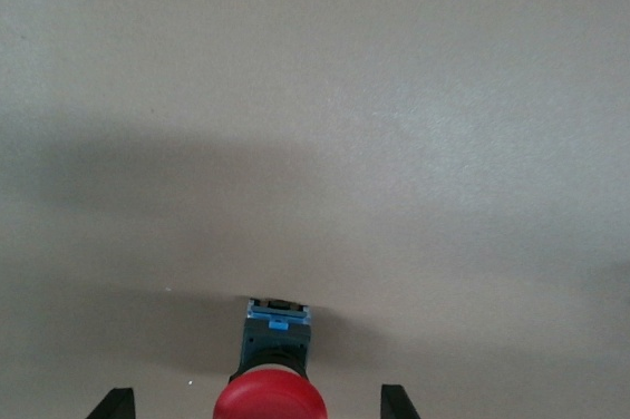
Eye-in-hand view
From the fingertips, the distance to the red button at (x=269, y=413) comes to 0.4 in.
